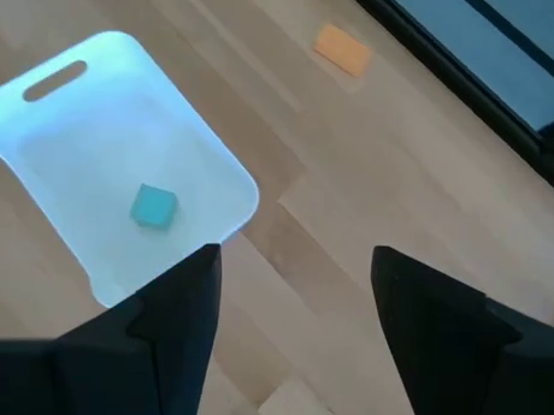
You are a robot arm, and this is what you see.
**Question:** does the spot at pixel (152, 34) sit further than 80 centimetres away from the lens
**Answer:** No.

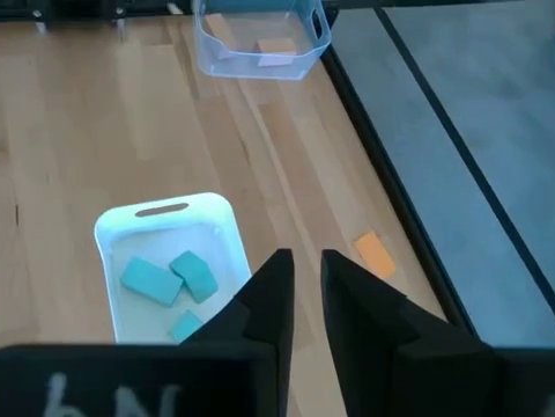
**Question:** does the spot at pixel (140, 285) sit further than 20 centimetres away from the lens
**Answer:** Yes.

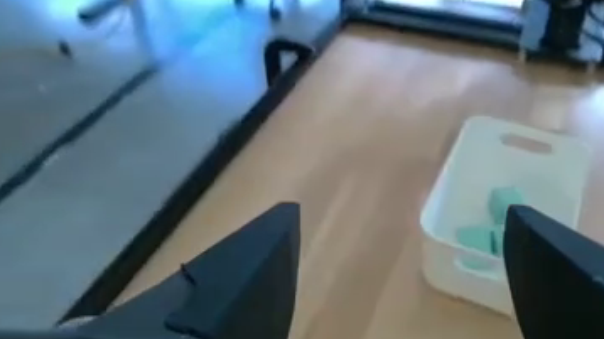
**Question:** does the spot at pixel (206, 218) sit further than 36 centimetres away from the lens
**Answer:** Yes.

